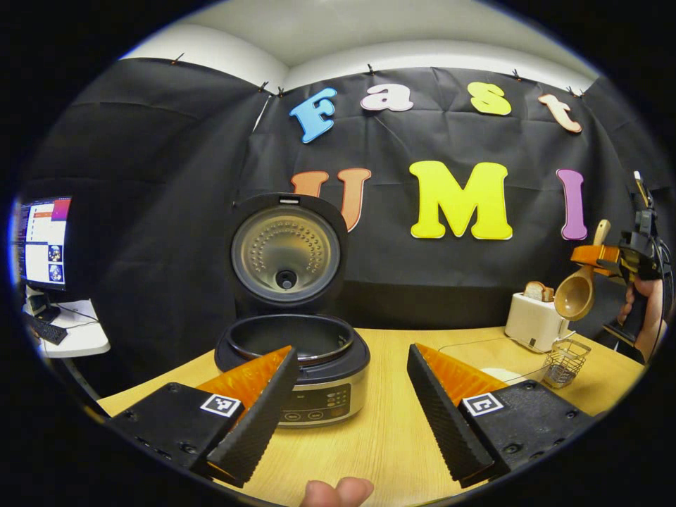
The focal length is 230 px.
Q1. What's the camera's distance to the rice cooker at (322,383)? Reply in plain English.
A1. From the viewpoint of this photo, the rice cooker at (322,383) is 19.0 centimeters away.

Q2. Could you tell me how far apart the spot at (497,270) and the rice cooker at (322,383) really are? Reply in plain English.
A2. Taking depth into account, the spot at (497,270) and the rice cooker at (322,383) are 61.0 centimeters apart.

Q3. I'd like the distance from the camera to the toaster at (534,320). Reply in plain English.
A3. The toaster at (534,320) appears at a camera distance of 37.8 centimeters.

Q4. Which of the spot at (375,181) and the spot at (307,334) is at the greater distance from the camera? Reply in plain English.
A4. Between the spot at (375,181) and the spot at (307,334), the greater distance from the camera belongs to the spot at (375,181).

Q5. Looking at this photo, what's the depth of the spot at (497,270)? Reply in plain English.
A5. From the viewpoint of this photo, the spot at (497,270) is 54.0 centimeters away.

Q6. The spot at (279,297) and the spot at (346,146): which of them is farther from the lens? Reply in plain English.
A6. Checking the spot at (279,297) against the spot at (346,146), the farther from the camera turns out to be the spot at (346,146).

